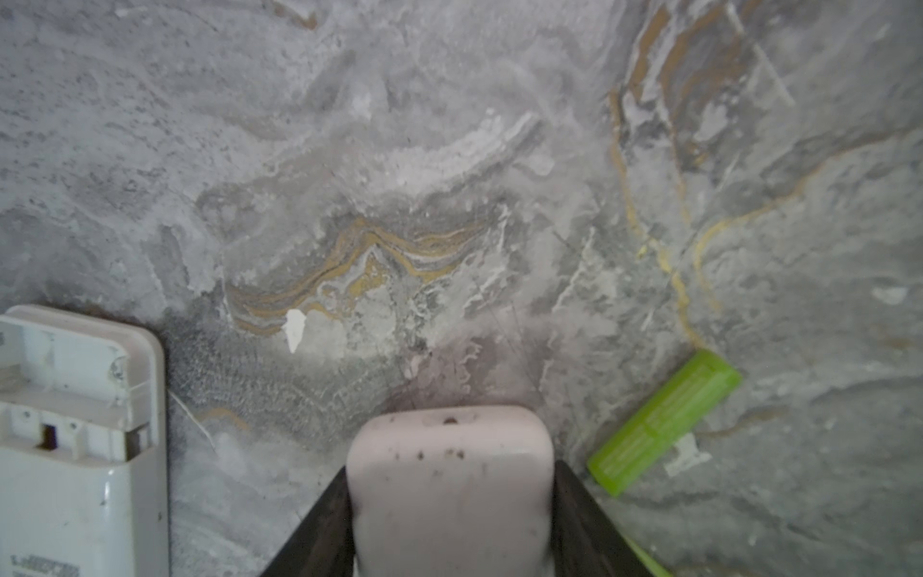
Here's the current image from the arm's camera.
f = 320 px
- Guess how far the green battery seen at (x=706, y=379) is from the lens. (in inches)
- 3.1 in
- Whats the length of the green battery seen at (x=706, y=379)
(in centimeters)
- 4.2 cm
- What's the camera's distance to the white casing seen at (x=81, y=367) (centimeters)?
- 9.8 cm
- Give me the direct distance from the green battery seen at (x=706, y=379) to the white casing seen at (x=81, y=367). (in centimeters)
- 17.6 cm
